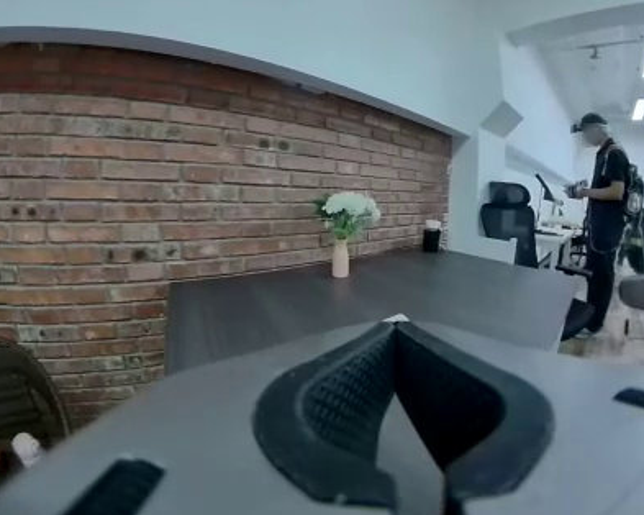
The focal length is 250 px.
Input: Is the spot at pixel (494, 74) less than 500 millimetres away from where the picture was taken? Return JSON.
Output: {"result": false}
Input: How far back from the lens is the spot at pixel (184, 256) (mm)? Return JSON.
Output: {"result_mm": 784}
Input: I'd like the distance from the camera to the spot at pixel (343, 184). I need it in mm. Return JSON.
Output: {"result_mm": 988}
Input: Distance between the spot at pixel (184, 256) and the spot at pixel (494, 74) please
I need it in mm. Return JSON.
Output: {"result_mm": 1710}
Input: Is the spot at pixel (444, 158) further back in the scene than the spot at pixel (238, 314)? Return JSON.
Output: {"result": true}
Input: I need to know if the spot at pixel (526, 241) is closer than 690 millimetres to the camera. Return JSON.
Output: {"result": false}
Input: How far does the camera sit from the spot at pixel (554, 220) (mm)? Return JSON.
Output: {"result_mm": 2695}
